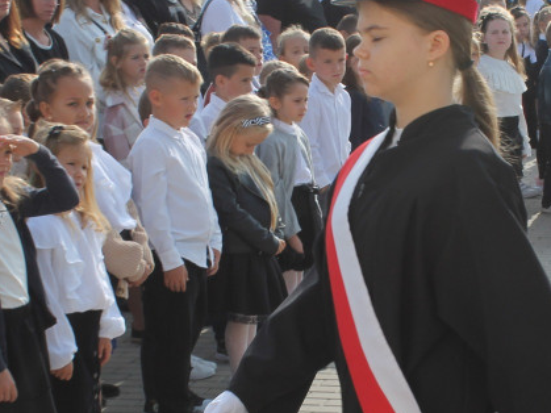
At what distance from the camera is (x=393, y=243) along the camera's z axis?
290 cm

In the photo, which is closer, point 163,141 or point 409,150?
point 409,150

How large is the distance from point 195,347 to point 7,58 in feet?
7.41

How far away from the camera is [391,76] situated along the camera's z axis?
10.2ft

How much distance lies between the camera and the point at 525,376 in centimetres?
275

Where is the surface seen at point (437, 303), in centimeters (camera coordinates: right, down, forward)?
(36, 21, 289)

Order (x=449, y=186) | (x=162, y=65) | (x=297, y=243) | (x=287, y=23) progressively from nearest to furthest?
(x=449, y=186) < (x=162, y=65) < (x=297, y=243) < (x=287, y=23)

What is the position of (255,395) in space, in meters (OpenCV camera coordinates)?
(-0.05, 0.47, 3.24)

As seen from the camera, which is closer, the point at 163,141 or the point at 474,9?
the point at 474,9

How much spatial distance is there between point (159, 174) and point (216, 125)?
22.6 inches

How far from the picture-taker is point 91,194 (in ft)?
18.5

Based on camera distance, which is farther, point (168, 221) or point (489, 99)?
point (168, 221)

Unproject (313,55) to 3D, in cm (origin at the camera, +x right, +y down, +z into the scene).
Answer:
(24, -95, 829)

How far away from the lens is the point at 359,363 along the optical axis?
2.94m

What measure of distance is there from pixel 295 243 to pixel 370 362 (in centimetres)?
457

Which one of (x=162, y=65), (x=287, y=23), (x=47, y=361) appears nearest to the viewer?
(x=47, y=361)

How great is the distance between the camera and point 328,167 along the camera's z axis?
823 cm

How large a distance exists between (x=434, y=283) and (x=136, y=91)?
4502 millimetres

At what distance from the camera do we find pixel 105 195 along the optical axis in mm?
5981

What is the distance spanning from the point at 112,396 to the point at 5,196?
238 centimetres

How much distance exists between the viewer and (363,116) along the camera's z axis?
29.4 ft

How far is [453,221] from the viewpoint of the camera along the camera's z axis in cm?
285

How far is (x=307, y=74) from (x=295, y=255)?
162 centimetres
